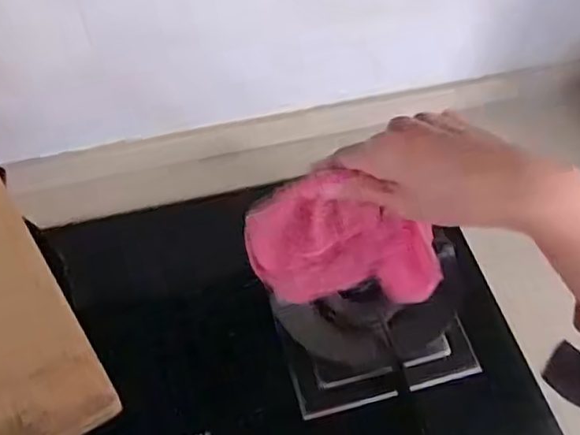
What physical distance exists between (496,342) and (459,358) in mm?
49

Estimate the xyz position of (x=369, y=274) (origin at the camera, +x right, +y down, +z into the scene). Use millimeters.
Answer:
(58, 42, 437)

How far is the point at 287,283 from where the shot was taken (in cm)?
44.2

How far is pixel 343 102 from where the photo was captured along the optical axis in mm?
905

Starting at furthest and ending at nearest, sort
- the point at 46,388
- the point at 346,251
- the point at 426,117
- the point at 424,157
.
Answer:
the point at 46,388
the point at 346,251
the point at 426,117
the point at 424,157

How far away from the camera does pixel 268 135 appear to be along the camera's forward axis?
912 mm

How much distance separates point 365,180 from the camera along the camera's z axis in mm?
383

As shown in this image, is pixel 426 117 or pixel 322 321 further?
pixel 322 321

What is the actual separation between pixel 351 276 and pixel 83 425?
0.251 metres

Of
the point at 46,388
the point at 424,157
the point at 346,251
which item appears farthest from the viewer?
the point at 46,388

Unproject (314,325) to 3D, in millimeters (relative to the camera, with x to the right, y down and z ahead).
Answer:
(28, 126, 700)

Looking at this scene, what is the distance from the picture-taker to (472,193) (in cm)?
33.5

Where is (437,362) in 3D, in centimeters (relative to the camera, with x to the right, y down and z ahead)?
(17.5, 17.1, 71.1)

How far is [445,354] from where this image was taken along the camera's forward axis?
71.1 cm

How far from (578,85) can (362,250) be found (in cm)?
64.9

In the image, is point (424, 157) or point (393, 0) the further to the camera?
point (393, 0)

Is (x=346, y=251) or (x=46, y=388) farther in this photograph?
(x=46, y=388)

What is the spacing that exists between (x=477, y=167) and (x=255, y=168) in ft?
2.003

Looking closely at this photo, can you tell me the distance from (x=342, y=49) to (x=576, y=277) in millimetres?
599

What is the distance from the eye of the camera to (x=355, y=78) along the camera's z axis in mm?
892

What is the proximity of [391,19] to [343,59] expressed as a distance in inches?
3.41

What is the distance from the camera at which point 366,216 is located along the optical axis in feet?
1.348

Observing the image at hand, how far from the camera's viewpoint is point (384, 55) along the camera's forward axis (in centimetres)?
87.4
